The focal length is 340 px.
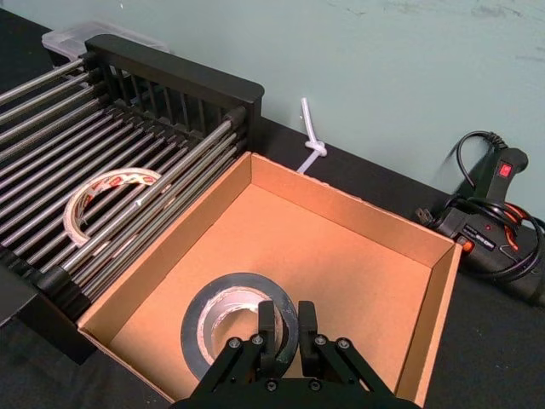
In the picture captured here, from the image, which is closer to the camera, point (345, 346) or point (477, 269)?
point (345, 346)

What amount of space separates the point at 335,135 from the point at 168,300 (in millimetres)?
254

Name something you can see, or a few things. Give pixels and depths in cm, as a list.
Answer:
- brown box (341,205): 29.9 cm
- white tape (106,200): 30.8 cm
- silver tape (231,327): 24.7 cm

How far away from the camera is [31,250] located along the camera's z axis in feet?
0.90

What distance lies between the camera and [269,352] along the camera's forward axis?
0.493 feet

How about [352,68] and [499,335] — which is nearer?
[499,335]

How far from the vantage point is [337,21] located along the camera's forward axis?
0.31 meters

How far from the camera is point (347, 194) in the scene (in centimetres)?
28.9

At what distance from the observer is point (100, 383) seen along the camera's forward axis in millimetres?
220

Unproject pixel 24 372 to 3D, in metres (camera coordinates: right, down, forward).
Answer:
(-0.167, 0.109, 0.222)

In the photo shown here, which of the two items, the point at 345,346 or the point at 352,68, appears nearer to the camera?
the point at 345,346

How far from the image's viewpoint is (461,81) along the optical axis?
28.2 cm

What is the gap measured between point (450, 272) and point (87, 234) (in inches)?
11.31

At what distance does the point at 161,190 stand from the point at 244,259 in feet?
0.30

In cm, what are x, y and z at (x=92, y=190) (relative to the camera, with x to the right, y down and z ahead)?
(-16.6, -1.7, 30.4)

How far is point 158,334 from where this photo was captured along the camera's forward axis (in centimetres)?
24.1

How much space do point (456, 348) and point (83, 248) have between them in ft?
0.87

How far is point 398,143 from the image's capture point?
35.0 cm
